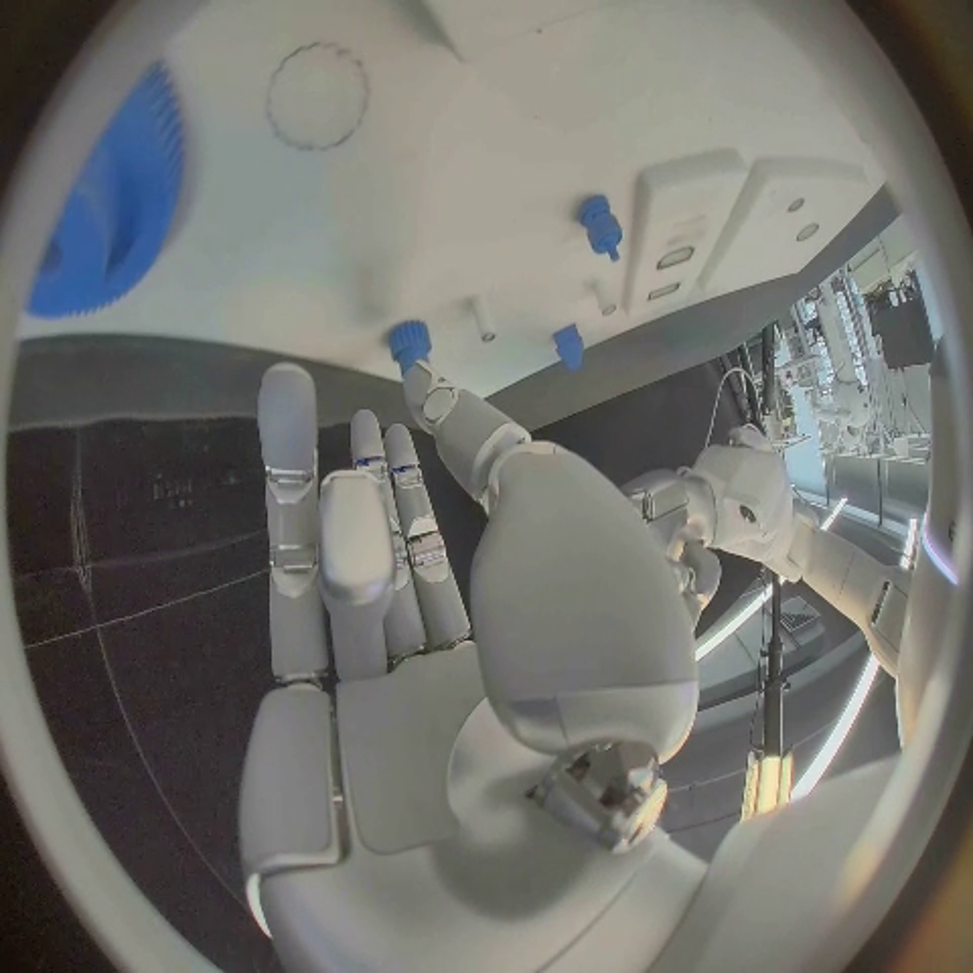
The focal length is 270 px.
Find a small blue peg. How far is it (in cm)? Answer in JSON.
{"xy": [410, 335], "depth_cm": 12.7}
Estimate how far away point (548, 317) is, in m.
0.17
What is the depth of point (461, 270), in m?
0.11
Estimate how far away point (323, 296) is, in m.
0.09
